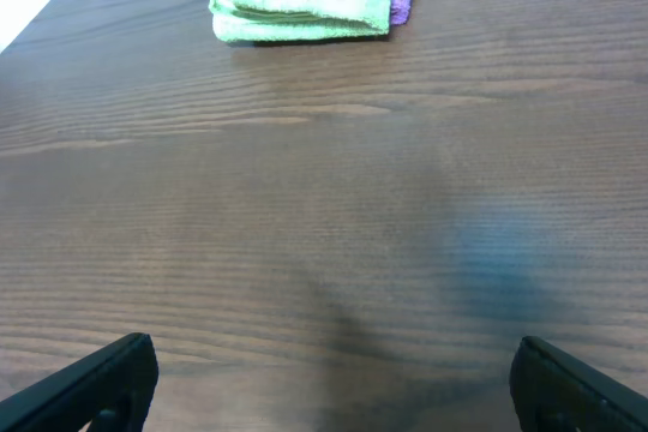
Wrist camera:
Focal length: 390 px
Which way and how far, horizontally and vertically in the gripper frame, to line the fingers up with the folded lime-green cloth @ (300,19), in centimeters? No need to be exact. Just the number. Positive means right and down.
[-2, -8]
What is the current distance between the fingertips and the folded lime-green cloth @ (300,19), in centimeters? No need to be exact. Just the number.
31
